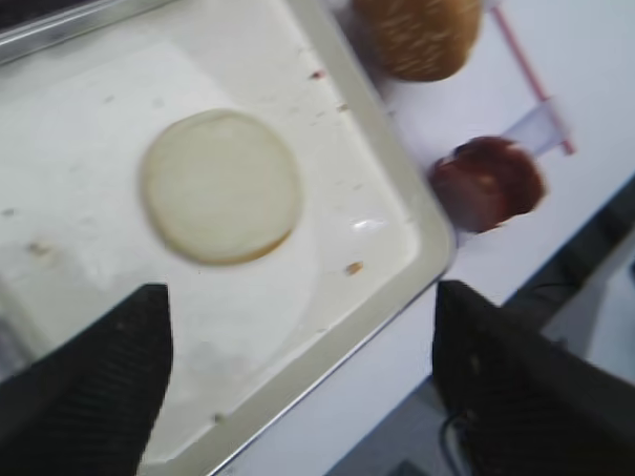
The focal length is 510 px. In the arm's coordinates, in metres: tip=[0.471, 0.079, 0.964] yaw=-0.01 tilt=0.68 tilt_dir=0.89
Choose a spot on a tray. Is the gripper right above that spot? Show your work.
Tray: pixel (62, 121)
Spot straight below the gripper: (149, 294)
Gap right in the image ≈ -0.047 m
Gap up in the image ≈ 0.091 m
Image right, in the arm's axes = (cos(yaw), sin(yaw)) = (cos(-0.01), sin(-0.01)) = (1.000, -0.010)
Image up, in the arm's axes = (-sin(yaw), cos(yaw)) = (0.010, 1.000)
Move = gap right · image right + gap up · image up = -0.047 · (1.000, -0.010) + 0.091 · (0.010, 1.000) = (-0.046, 0.091) m
New position = tip + move = (0.471, 0.079) + (-0.046, 0.091) = (0.425, 0.170) m
Distance to move = √((-0.046)² + 0.091²) = 0.102 m
Lined up (within 0.02 m)? 0.102 ≥ 0.02, so no
